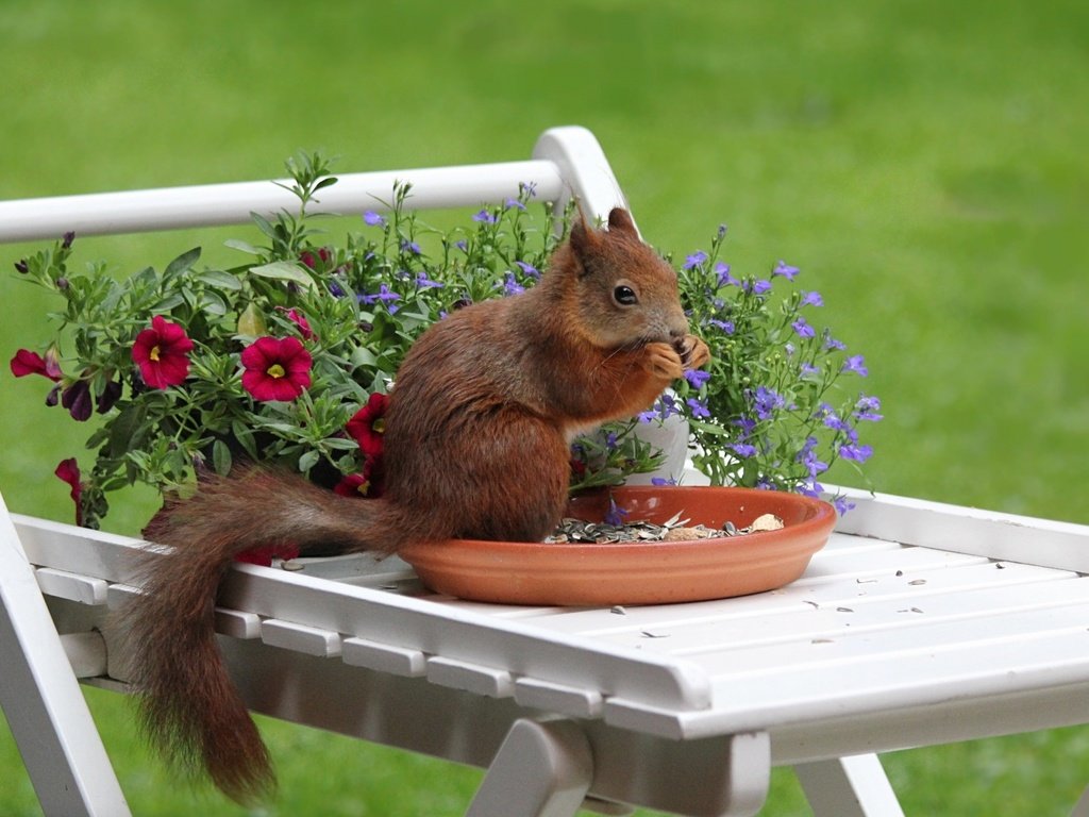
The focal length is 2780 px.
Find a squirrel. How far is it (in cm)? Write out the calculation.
Pixel: (435, 469)
Opposite edges: (138, 692), (670, 269)
Span in pixels = sqrt((670 - 138)^2 + (692 - 269)^2) = 680 px
Real span ≈ 32.1 cm
Distance = focal length * real span / span in pixels = 2780 * 32.1 / 680 = 131.2 cm
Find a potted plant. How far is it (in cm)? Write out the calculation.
Pixel: (364, 318)
Opposite edges: (17, 351), (860, 370)
Span in pixels = sqrt((860 - 17)^2 + (370 - 351)^2) = 843 px
Real span ≈ 44.5 cm
Distance = focal length * real span / span in pixels = 2780 * 44.5 / 843 = 146.7 cm
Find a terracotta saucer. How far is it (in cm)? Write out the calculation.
Pixel: (637, 559)
Opposite edges: (421, 579), (830, 530)
Span in pixels = sqrt((830 - 421)^2 + (579 - 530)^2) = 412 px
Real span ≈ 19.3 cm
Distance = focal length * real span / span in pixels = 2780 * 19.3 / 412 = 130.2 cm
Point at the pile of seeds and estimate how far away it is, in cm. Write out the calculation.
Pixel: (653, 531)
Opposite edges: (547, 539), (782, 527)
Span in pixels = sqrt((782 - 547)^2 + (539 - 527)^2) = 235 px
Real span ≈ 11.9 cm
Distance = focal length * real span / span in pixels = 2780 * 11.9 / 235 = 140.8 cm
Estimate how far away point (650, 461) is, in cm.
146.4
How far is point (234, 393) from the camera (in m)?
1.40
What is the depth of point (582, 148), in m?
1.68
